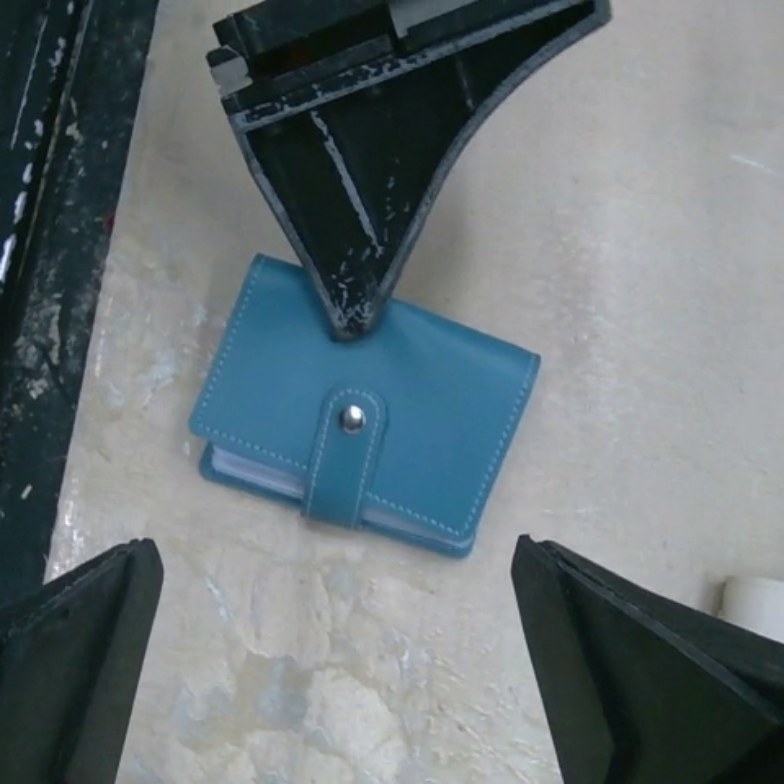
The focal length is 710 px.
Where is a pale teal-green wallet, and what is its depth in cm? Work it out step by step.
Position in the image: (360, 432)
Opposite edges: (215, 356), (501, 465)
Size in the image = sqrt((501 - 215)^2 + (465 - 356)^2) = 306 px
True size: about 10.5 cm
Depth = focal length * true size / size in the image = 710 * 10.5 / 306 = 24.4 cm
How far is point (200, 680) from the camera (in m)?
0.25
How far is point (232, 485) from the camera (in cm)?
25.5
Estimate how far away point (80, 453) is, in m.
0.26
